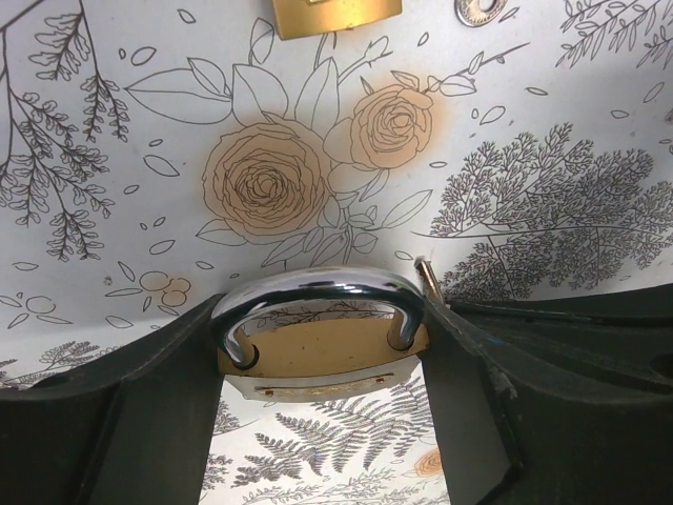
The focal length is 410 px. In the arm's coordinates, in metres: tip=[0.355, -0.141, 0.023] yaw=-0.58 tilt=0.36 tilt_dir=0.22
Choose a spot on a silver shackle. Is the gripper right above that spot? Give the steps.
Silver shackle: at (279, 291)
Where the gripper would land: (324, 306)
Error right in the image ≈ -0.019 m
Error up in the image ≈ 0.032 m
Image right, in the arm's axes = (cos(yaw), sin(yaw)) = (cos(-0.58), sin(-0.58)) = (0.836, -0.548)
Image up, in the arm's axes = (-sin(yaw), cos(yaw)) = (0.548, 0.836)
Move = error right × image right + error up × image up = -0.019 × (0.836, -0.548) + 0.032 × (0.548, 0.836) = (0.002, 0.037) m
Goal = tip + move = (0.355, -0.141) + (0.002, 0.037) = (0.357, -0.104) m
Distance to move = √(0.002² + 0.037²) = 0.037 m
Lined up (within 0.02 m)? 0.037 ≥ 0.02, so no
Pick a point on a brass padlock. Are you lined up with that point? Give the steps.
Brass padlock: at (300, 18)
Where the gripper would land: (324, 306)
Error right in the image ≈ -0.007 m
Error up in the image ≈ 0.092 m
Image right, in the arm's axes = (cos(yaw), sin(yaw)) = (cos(-0.58), sin(-0.58)) = (0.836, -0.548)
Image up, in the arm's axes = (-sin(yaw), cos(yaw)) = (0.548, 0.836)
Move = error right × image right + error up × image up = -0.007 × (0.836, -0.548) + 0.092 × (0.548, 0.836) = (0.045, 0.081) m
Goal = tip + move = (0.355, -0.141) + (0.045, 0.081) = (0.400, -0.060) m
Distance to move = √(0.045² + 0.081²) = 0.093 m
Lined up (within 0.02 m)? 0.093 ≥ 0.02, so no
